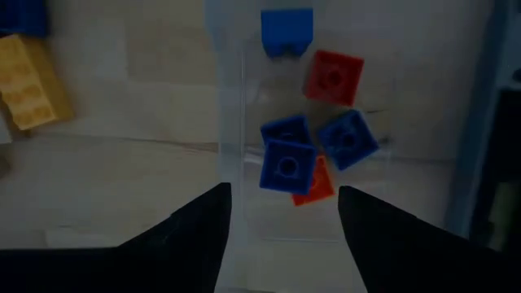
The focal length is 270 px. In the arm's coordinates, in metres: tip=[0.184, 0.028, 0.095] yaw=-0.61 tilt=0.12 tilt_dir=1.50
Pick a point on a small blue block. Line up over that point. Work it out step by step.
Small blue block: pixel (348, 142)
Going straight down, the gripper lands at: (285, 152)
Offset right in the picture ~ 0.046 m
Offset up in the picture ~ 0.003 m
Picture right, in the arm's axes = (cos(yaw), sin(yaw)) = (cos(-0.61), sin(-0.61)) = (0.820, -0.573)
Picture up, in the arm's axes = (-sin(yaw), cos(yaw)) = (0.573, 0.820)
Move = offset right * picture right + offset up * picture up = 0.046 * (0.820, -0.573) + 0.003 * (0.573, 0.820) = (0.039, -0.024) m
New position = tip + move = (0.184, 0.028) + (0.039, -0.024) = (0.223, 0.004) m
Length of the move = sqrt(0.039**2 + (-0.024)**2) = 0.046 m
Already lined up (within 0.02 m)? 0.046 >= 0.02, so no
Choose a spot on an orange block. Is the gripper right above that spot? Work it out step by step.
Orange block: pixel (322, 190)
Going straight down, the gripper lands at: (285, 152)
Offset right in the picture ~ 0.029 m
Offset up in the picture ~ -0.033 m
Picture right, in the arm's axes = (cos(yaw), sin(yaw)) = (cos(-0.61), sin(-0.61)) = (0.820, -0.573)
Picture up, in the arm's axes = (-sin(yaw), cos(yaw)) = (0.573, 0.820)
Move = offset right * picture right + offset up * picture up = 0.029 * (0.820, -0.573) + (-0.033) * (0.573, 0.820) = (0.005, -0.044) m
New position = tip + move = (0.184, 0.028) + (0.005, -0.044) = (0.189, -0.016) m
Length of the move = sqrt(0.005**2 + (-0.044)**2) = 0.044 m
Lined up (within 0.02 m)? 0.044 >= 0.02, so no
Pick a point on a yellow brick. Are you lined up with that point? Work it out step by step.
Yellow brick: pixel (35, 98)
Going straight down, the gripper lands at: (285, 152)
Offset right in the picture ~ -0.186 m
Offset up in the picture ~ 0.030 m
Picture right, in the arm's axes = (cos(yaw), sin(yaw)) = (cos(-0.61), sin(-0.61)) = (0.820, -0.573)
Picture up, in the arm's axes = (-sin(yaw), cos(yaw)) = (0.573, 0.820)
Move = offset right * picture right + offset up * picture up = -0.186 * (0.820, -0.573) + 0.030 * (0.573, 0.820) = (-0.135, 0.131) m
New position = tip + move = (0.184, 0.028) + (-0.135, 0.131) = (0.049, 0.159) m
Length of the move = sqrt((-0.135)**2 + 0.131**2) = 0.188 m
Lined up (within 0.02 m)? 0.188 >= 0.02, so no
